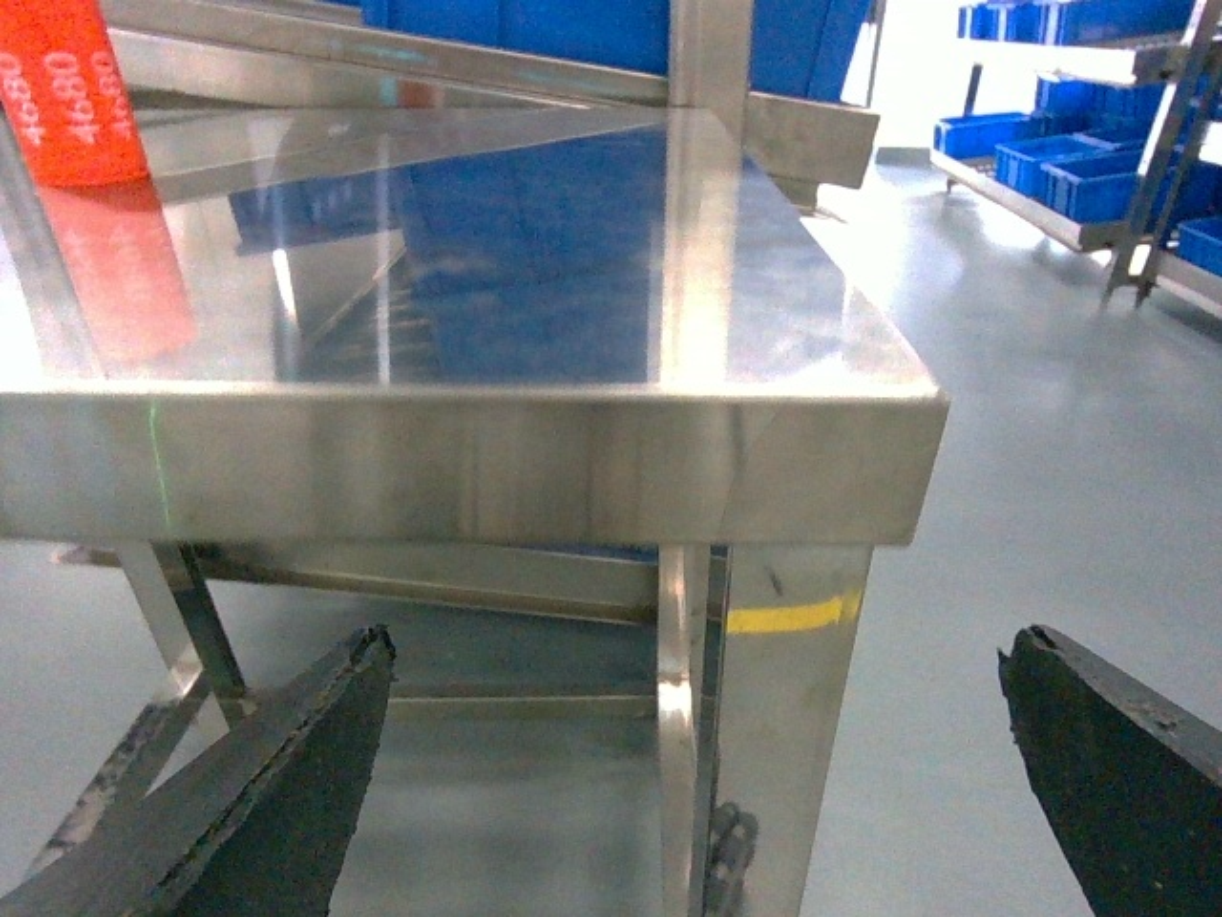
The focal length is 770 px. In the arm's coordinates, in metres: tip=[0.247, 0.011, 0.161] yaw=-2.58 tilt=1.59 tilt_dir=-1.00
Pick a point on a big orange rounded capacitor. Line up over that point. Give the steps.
Big orange rounded capacitor: at (62, 85)
Going straight down, the gripper lands at: (691, 684)
Error right in the picture ≈ -0.263 m
Error up in the picture ≈ 0.291 m
Picture right, in the arm's axes = (cos(yaw), sin(yaw)) = (cos(-2.58), sin(-2.58)) = (-0.846, -0.533)
Picture up, in the arm's axes = (-sin(yaw), cos(yaw)) = (0.533, -0.846)
Move = error right × picture right + error up × picture up = -0.263 × (-0.846, -0.533) + 0.291 × (0.533, -0.846) = (0.378, -0.106) m
Goal = tip + move = (0.247, 0.011) + (0.378, -0.106) = (0.625, -0.095) m
Length of the move = √(0.378² + (-0.106)²) = 0.393 m
Lined up before moving (within 0.02 m)? 0.393 ≥ 0.02, so no
